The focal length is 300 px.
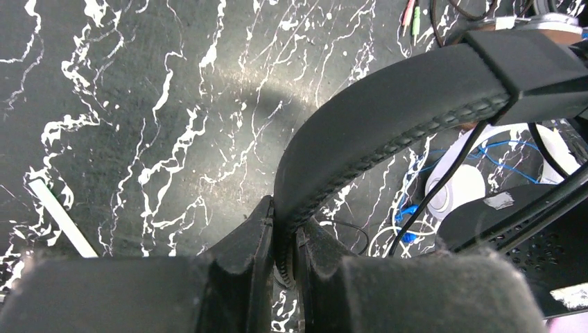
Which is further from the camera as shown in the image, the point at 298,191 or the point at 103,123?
the point at 103,123

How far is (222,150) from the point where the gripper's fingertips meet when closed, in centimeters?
24.6

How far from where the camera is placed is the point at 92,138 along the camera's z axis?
34.0 cm

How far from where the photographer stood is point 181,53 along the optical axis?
0.34 m

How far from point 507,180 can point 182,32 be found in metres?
0.54

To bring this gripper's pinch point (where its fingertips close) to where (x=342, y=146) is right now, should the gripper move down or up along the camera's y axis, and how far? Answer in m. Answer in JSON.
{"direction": "up", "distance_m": 0.024}

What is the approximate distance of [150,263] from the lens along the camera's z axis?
0.110 feet

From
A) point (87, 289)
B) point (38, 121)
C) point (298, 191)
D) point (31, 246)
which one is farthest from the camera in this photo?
point (31, 246)

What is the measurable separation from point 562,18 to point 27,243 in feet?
2.35

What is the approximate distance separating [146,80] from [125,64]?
26 millimetres

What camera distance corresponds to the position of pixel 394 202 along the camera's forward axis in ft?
1.50

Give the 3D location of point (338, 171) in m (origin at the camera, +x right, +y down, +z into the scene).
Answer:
(0.014, 0.000, 0.083)

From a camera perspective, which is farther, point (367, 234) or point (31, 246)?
point (367, 234)

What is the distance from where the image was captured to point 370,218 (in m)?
0.45

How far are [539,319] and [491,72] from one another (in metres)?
0.07

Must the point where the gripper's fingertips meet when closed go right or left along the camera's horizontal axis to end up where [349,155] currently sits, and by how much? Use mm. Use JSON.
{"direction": "right", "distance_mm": 19}

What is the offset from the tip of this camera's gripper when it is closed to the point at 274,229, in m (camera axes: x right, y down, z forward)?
(-0.003, 0.004, -0.042)

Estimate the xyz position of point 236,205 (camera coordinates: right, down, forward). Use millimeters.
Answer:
(-69, 48, 399)

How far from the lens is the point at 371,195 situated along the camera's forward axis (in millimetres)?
443

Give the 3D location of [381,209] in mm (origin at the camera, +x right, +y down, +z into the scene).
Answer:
(140, 61, 454)

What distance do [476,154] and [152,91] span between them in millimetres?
475

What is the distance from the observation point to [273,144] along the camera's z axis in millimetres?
391

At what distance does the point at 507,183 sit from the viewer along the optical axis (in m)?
0.50

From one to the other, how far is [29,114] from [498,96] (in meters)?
0.42

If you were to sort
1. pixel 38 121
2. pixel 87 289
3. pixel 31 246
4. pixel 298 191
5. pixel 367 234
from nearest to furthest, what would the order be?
pixel 87 289 < pixel 298 191 < pixel 38 121 < pixel 31 246 < pixel 367 234

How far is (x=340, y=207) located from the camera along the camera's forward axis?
436mm

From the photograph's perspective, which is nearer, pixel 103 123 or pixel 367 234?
pixel 103 123
